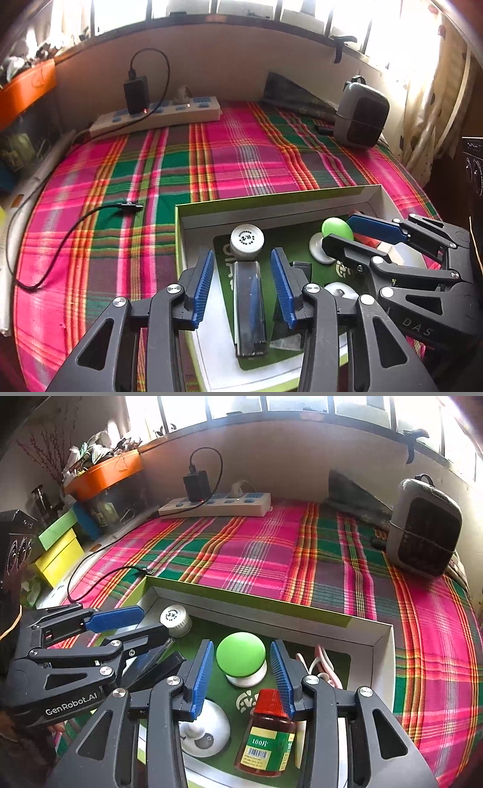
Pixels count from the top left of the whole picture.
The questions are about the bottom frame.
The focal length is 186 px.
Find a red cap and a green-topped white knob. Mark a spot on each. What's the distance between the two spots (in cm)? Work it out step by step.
Red cap: at (270, 703), depth ≈ 9.7 cm
Green-topped white knob: at (242, 655), depth ≈ 11.8 cm
Difference across the image ≈ 3.0 cm
Depth difference = 11.8 - 9.7 = 2.1 cm
Distance = sqrt(difference across the image^2 + depth difference^2) = sqrt(3.0^2 + 2.1^2) = 3.7 cm
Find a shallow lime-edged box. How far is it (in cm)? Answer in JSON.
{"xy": [256, 604], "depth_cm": 14.9}
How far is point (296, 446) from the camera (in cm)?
27.0
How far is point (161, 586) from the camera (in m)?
0.187
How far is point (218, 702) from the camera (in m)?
0.126
